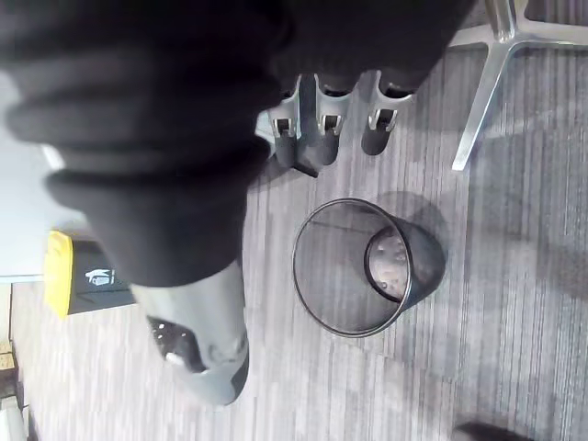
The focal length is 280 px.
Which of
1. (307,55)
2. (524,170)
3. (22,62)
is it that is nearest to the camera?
(22,62)

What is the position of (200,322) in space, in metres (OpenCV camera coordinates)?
(-0.022, 0.023, 0.070)

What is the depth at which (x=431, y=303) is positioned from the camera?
2.070 feet

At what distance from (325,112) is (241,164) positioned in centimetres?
10.2

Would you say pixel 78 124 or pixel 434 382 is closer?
pixel 78 124

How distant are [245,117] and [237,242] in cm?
3.0

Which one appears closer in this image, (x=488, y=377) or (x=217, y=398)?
(x=217, y=398)

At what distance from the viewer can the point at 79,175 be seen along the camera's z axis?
0.163ft

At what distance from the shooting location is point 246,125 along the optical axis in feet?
0.186

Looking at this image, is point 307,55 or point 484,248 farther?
point 484,248

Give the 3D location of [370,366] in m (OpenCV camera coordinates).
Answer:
(0.217, 0.348, 0.713)

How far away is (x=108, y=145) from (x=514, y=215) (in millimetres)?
696

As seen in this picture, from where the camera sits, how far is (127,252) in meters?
0.058

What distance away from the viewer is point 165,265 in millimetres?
60

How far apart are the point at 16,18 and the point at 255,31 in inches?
1.36

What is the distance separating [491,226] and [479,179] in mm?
101

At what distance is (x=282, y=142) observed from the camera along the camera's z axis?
16.6 centimetres

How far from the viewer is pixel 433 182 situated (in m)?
0.631

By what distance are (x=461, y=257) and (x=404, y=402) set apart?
1.226 ft

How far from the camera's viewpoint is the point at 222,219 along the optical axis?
0.062 metres

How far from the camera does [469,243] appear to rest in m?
0.590

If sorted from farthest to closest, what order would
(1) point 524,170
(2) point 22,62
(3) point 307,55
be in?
(1) point 524,170
(3) point 307,55
(2) point 22,62

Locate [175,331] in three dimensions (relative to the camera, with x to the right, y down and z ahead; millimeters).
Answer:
(-28, 25, 69)
